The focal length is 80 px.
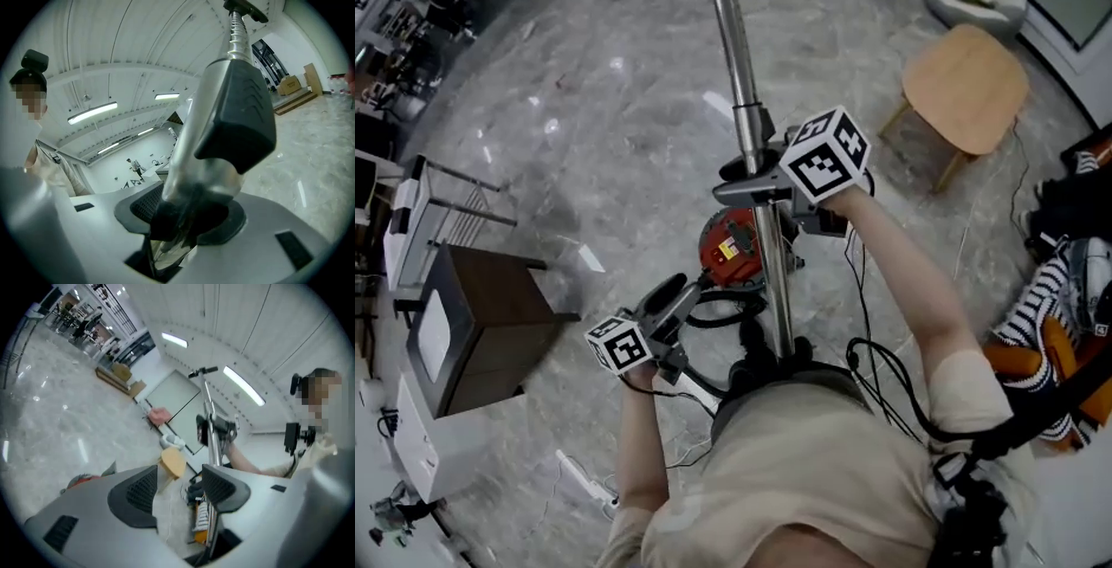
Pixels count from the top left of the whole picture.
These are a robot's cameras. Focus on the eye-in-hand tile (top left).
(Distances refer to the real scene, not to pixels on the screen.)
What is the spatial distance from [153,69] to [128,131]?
357.5cm

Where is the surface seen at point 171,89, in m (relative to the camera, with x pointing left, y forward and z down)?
(0.280, 2.990, -2.081)

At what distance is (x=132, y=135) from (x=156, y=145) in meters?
1.67

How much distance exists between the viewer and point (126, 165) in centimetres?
445.7

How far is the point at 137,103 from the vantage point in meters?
2.62

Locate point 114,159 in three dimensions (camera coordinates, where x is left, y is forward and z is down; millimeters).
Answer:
(3728, 4186, 1038)

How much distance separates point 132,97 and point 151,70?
108.4 cm

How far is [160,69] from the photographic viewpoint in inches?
62.55

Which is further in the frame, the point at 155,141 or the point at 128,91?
the point at 155,141

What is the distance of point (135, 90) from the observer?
1.98 metres

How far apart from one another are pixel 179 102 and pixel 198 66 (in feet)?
8.02

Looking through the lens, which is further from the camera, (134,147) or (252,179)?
(134,147)

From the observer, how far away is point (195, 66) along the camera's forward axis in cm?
225.6

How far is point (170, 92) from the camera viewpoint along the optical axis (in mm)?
3200

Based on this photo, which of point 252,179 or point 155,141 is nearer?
point 252,179

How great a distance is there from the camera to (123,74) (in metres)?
1.30

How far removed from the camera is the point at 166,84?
255.4cm

